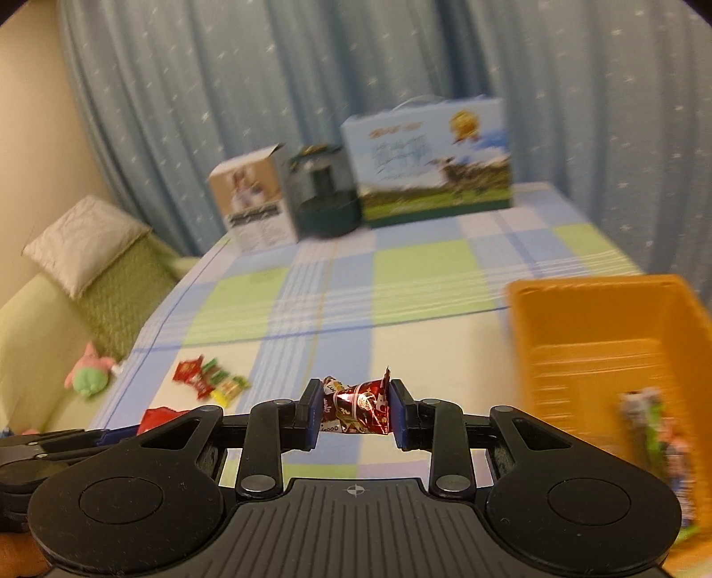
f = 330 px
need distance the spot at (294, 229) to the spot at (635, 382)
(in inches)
23.7
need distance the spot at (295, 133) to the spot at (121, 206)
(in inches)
41.8
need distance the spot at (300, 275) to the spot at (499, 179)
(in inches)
15.3
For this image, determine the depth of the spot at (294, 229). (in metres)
0.632
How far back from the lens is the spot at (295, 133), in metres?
0.832
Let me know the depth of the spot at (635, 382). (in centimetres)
23.3
